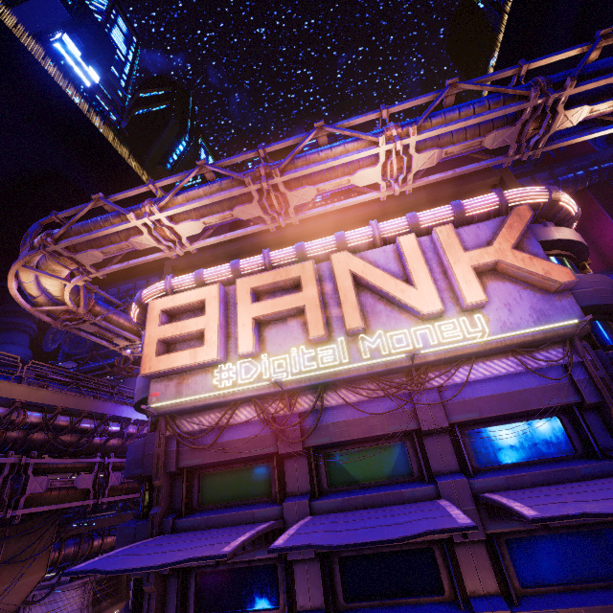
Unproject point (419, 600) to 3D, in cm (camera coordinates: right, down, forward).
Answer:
(326, 852, 889)

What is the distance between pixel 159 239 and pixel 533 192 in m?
16.2

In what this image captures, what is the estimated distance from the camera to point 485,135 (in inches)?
444

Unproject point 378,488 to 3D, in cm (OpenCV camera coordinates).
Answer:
(239, 603, 1012)

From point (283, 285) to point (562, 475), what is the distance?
10.8m

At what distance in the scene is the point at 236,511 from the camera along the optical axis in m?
10.6

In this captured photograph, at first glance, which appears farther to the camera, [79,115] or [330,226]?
[79,115]

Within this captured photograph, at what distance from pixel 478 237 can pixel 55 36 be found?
97536 millimetres

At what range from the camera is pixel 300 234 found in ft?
57.3

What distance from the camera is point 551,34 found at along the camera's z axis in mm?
50844

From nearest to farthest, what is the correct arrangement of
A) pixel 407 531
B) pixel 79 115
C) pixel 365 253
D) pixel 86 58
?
pixel 407 531, pixel 365 253, pixel 79 115, pixel 86 58

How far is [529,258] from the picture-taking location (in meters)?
10.2

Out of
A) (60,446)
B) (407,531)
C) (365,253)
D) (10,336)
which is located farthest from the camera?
(10,336)

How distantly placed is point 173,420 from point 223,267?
6.85 m

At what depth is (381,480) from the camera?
10.5 m

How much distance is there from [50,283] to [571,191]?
59403 millimetres

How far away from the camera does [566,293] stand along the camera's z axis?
33.0 feet

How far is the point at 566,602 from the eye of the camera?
795 centimetres

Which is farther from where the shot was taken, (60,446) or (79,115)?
(79,115)

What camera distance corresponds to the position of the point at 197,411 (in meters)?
12.0

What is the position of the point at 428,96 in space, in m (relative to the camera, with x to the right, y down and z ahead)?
(4.57, -7.86, 11.46)

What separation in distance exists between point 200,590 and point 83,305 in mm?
15146

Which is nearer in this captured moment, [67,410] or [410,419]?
[410,419]
